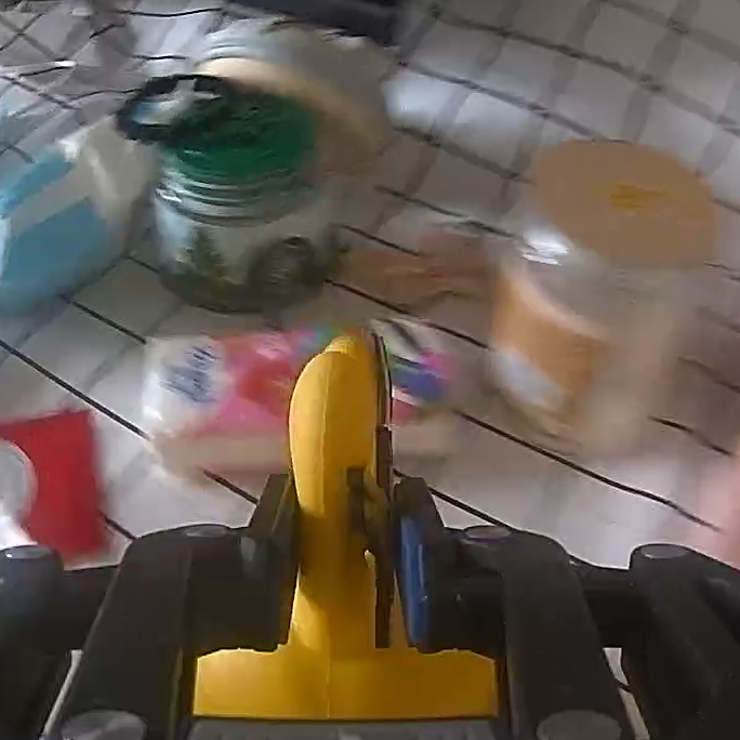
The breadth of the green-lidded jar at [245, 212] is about 72 mm.
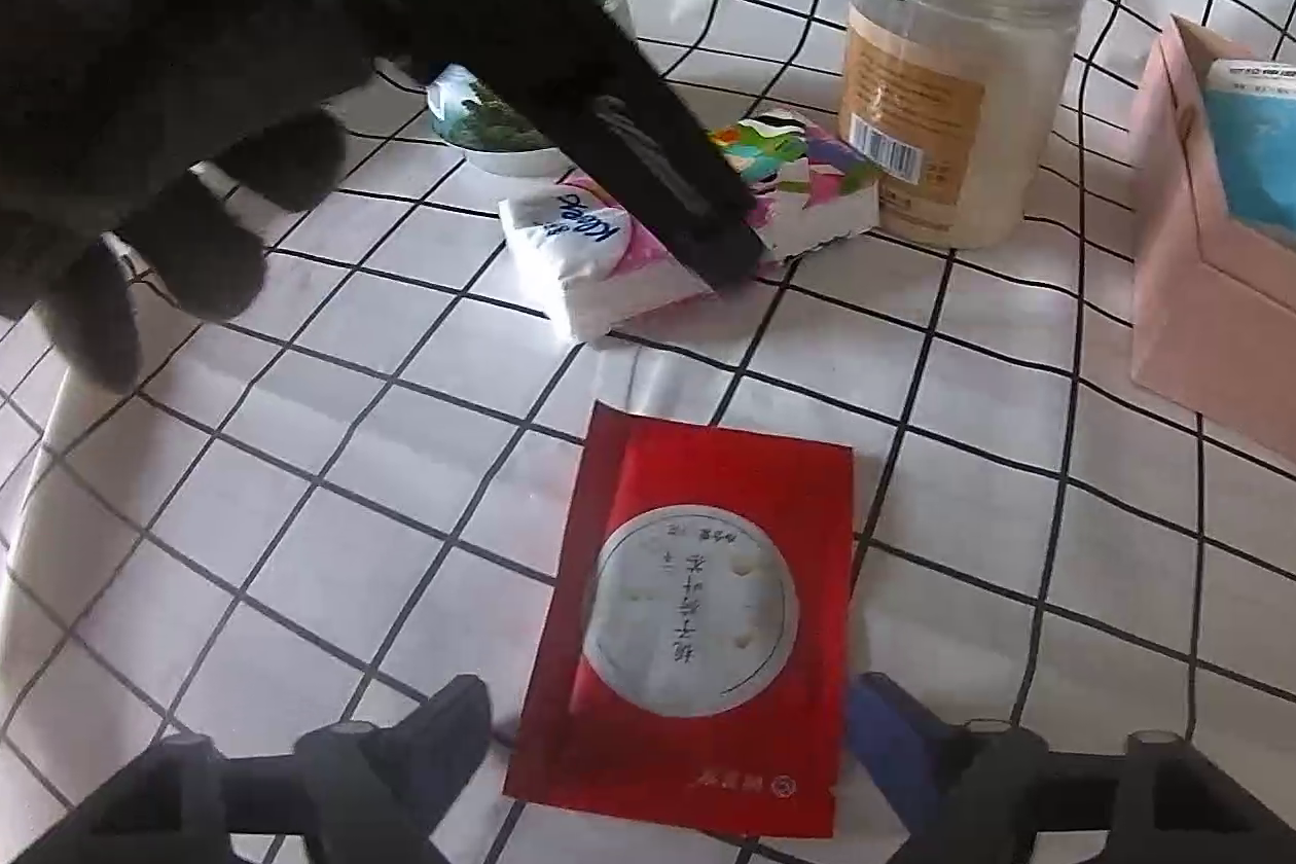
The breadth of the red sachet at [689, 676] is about 60 mm.
